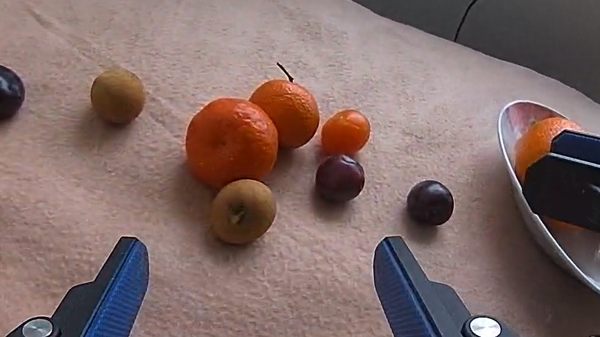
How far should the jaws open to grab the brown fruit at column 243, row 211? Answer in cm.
2.7
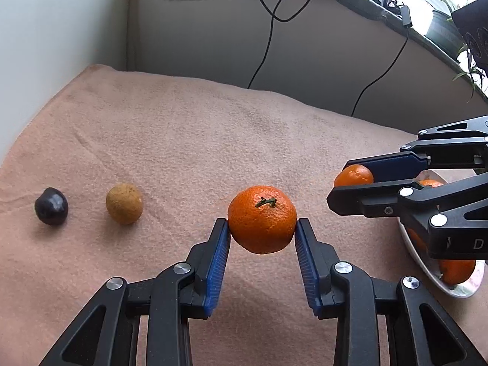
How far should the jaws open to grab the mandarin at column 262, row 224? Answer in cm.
3.5
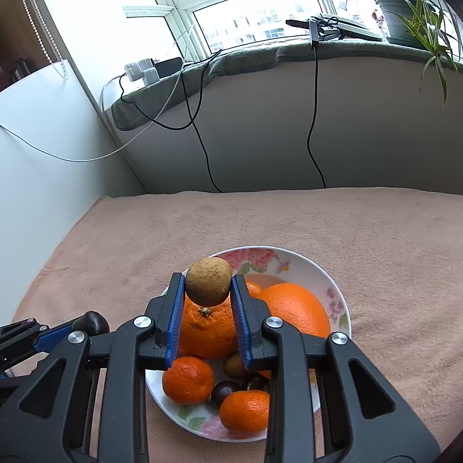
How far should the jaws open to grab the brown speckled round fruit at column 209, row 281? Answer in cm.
2.5
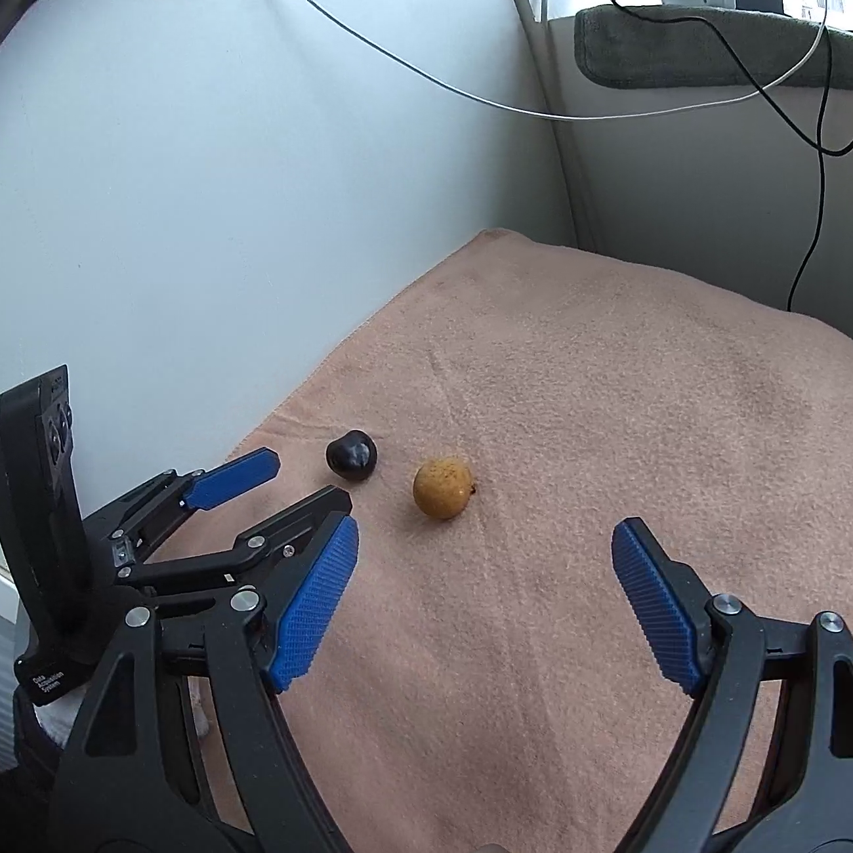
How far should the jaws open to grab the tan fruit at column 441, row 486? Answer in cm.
2.7
